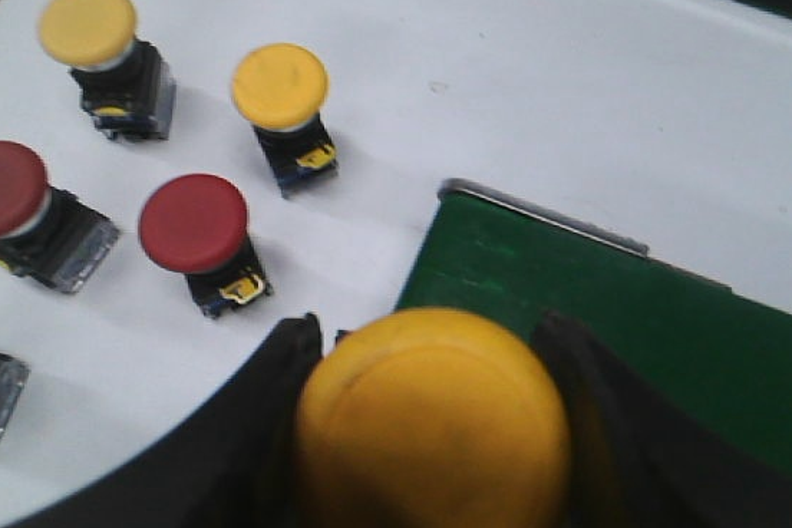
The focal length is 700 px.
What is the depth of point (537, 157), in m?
0.352
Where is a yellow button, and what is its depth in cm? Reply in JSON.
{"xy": [88, 23], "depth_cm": 28.1}
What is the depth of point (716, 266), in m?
0.334
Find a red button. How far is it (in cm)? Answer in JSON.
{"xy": [6, 181], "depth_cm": 25.4}
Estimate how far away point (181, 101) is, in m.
0.355
